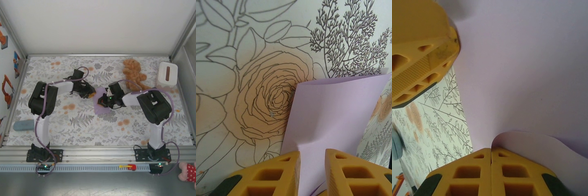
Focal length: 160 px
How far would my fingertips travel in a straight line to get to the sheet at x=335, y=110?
approx. 3.1 centimetres

